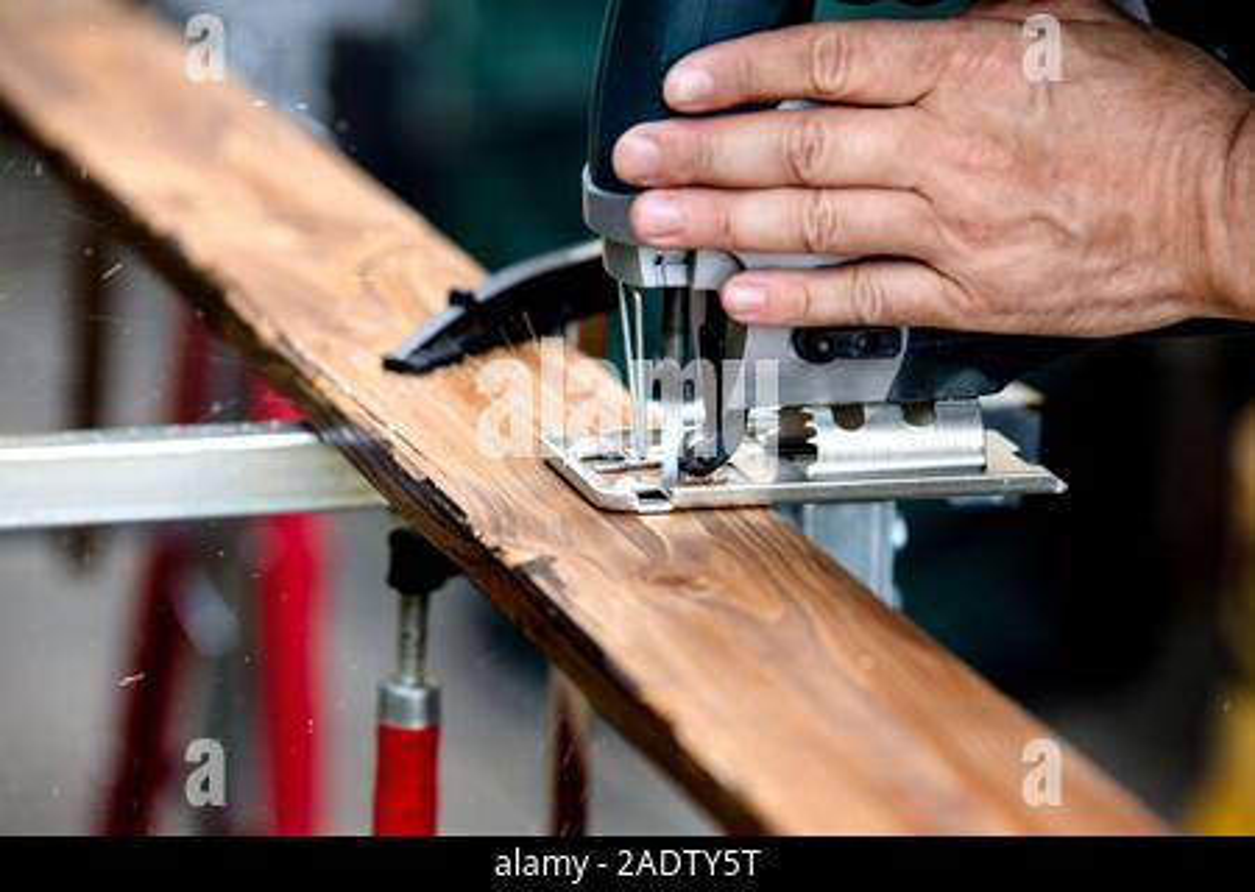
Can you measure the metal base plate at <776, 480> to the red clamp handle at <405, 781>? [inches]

Around 8.7 in.

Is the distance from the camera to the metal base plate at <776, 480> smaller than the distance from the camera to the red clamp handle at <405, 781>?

Yes

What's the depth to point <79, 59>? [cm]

Point <79, 59> sits about 156.7 cm away.

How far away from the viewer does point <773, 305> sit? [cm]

101.9 cm from the camera.

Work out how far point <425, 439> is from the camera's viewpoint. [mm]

About 1116 mm from the camera.

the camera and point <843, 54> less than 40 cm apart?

No

